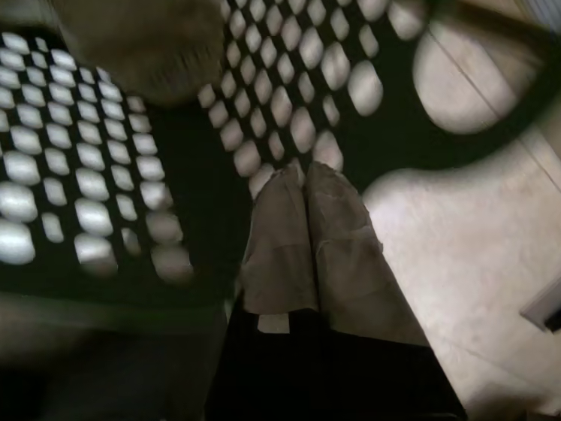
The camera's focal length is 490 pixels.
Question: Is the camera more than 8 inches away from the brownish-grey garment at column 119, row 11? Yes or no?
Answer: yes

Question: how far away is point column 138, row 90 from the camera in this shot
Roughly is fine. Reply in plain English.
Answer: The camera is separated from point column 138, row 90 by 15 inches.

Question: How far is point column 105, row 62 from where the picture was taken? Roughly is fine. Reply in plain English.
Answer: From the viewpoint of this photo, point column 105, row 62 is 15 inches away.

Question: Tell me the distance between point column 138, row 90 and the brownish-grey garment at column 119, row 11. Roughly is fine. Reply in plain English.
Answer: The distance separating point column 138, row 90 and the brownish-grey garment at column 119, row 11 is roughly 2 inches.

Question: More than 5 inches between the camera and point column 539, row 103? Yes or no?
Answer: yes

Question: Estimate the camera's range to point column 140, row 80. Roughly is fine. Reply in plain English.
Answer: The depth of point column 140, row 80 is 15 inches.

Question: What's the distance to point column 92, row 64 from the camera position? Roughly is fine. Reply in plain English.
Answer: Point column 92, row 64 has a depth from the camera of 15 inches.

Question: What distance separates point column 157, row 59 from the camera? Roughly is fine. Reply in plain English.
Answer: The distance from the camera to point column 157, row 59 is 14 inches.

